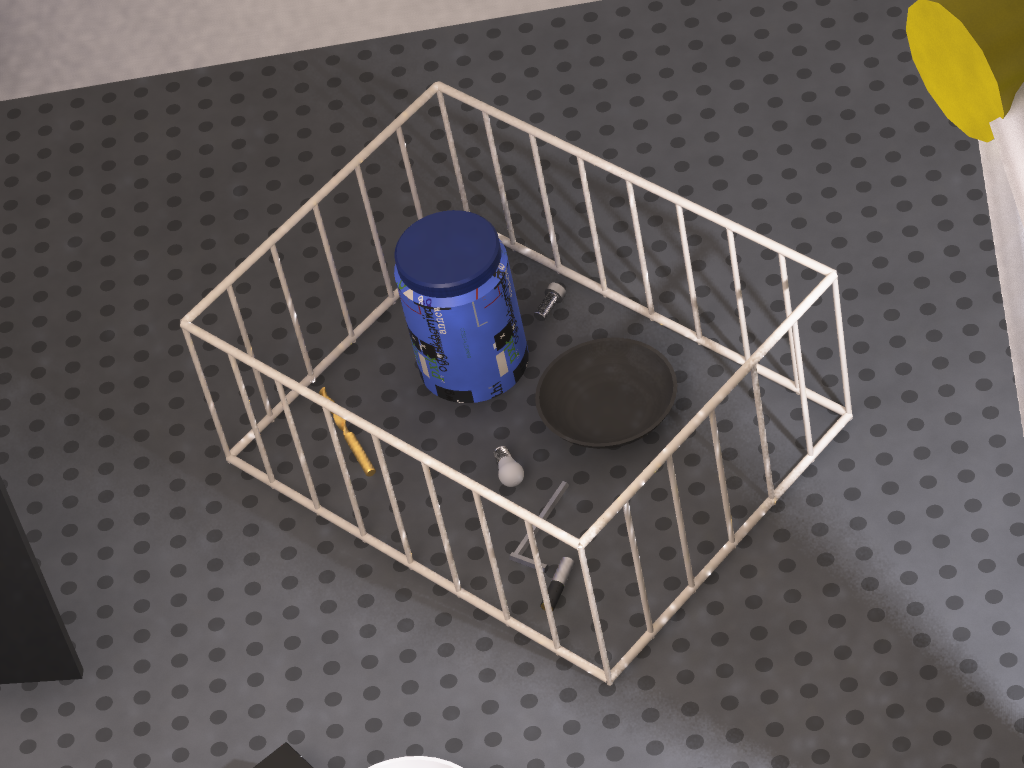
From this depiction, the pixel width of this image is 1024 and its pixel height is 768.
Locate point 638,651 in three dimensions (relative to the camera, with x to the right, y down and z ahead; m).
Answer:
(0.090, 0.190, 2.241)

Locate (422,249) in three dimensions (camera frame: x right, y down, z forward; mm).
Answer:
(-67, -100, 2352)

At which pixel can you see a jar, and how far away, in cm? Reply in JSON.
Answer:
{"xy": [460, 306], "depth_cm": 233.7}

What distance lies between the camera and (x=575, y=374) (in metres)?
2.414

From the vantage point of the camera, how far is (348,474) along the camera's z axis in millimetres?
2294

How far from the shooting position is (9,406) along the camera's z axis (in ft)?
8.192

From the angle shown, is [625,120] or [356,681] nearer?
[356,681]

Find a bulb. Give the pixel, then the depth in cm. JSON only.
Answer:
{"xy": [508, 467], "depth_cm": 235.3}

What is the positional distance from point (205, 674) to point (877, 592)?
48.9 centimetres

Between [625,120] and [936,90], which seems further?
[625,120]

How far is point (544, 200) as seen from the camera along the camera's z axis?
2.438 m

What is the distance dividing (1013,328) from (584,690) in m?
0.626

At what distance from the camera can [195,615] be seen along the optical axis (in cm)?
233.0

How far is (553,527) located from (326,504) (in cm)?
30.6

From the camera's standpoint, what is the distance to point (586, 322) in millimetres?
2463

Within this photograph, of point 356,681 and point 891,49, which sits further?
point 891,49

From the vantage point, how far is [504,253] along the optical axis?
236.2 centimetres

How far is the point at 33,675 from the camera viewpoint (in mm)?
2189

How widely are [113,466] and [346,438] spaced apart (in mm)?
184
